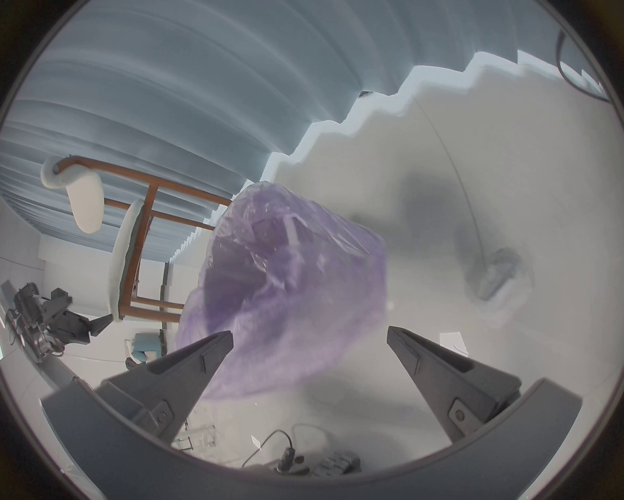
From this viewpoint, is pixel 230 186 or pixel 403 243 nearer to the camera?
pixel 403 243

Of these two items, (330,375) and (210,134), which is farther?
(210,134)

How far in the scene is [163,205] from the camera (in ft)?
2.480

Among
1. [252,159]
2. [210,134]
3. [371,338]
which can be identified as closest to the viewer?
[371,338]

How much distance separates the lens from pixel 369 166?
0.368 metres

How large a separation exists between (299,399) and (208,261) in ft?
1.326

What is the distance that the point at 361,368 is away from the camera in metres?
0.282

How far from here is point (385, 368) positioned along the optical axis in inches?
9.98

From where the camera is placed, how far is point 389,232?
316mm

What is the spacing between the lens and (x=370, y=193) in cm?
35.6

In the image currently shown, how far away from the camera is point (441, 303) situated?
0.228 m

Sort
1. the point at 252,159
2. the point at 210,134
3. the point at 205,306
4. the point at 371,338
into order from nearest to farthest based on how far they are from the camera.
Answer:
the point at 205,306
the point at 371,338
the point at 210,134
the point at 252,159

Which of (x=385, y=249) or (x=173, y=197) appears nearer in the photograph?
(x=385, y=249)

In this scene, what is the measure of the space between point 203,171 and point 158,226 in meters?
0.957

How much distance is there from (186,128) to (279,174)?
364 mm

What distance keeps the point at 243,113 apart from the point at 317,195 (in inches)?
12.46

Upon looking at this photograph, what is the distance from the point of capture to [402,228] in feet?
0.984

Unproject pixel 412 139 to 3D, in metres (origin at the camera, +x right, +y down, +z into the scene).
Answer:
(0.231, -0.252, 0.304)

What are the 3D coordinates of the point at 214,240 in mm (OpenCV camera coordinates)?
(-154, -17, 242)

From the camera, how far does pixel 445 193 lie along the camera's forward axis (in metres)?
0.252

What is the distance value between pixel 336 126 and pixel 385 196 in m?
0.321

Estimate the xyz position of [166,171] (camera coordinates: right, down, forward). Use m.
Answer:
(-0.590, -0.324, 0.512)

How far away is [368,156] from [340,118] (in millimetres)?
159
